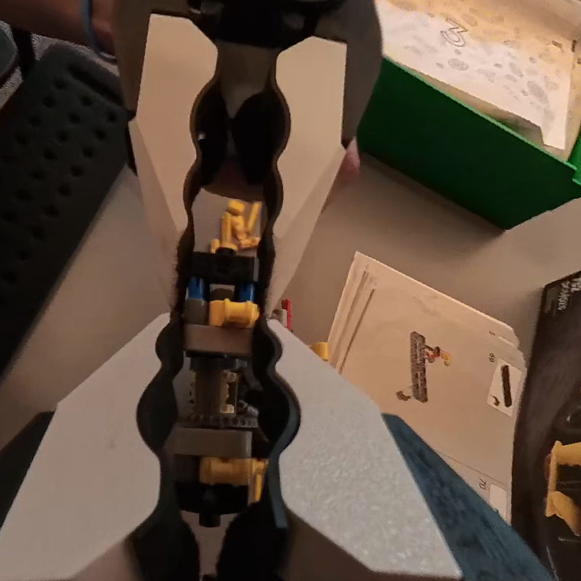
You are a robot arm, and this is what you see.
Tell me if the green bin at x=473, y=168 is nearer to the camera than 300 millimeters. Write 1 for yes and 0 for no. 0
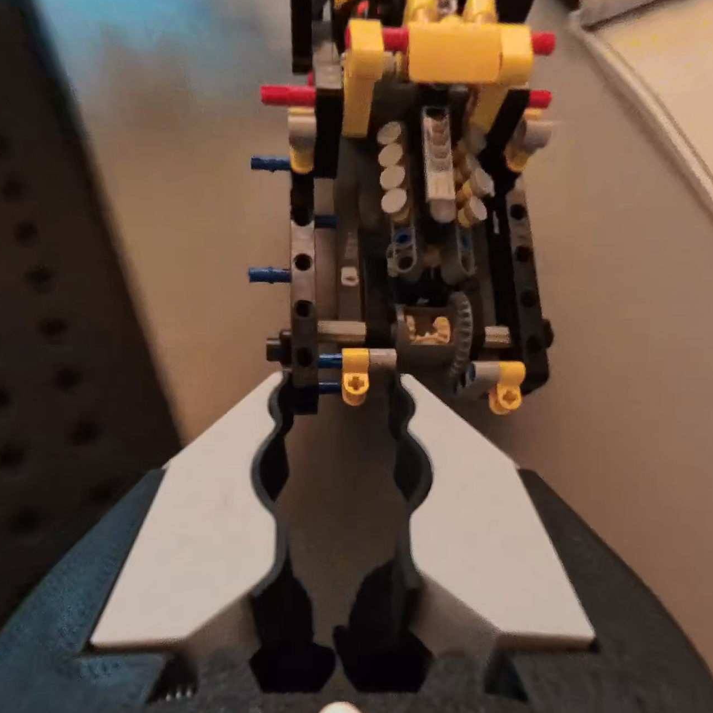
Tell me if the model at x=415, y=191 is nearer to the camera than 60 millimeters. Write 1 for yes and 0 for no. 0
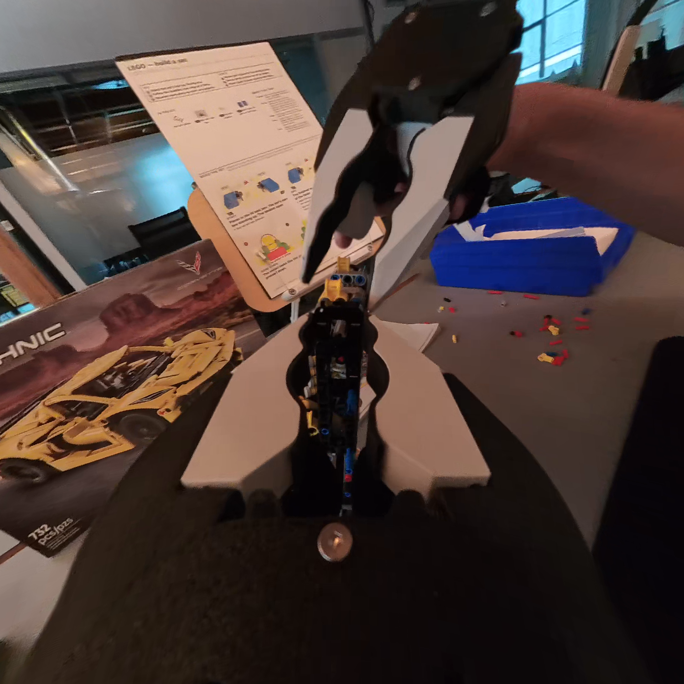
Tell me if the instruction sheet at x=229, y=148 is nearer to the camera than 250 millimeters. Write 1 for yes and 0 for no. 0
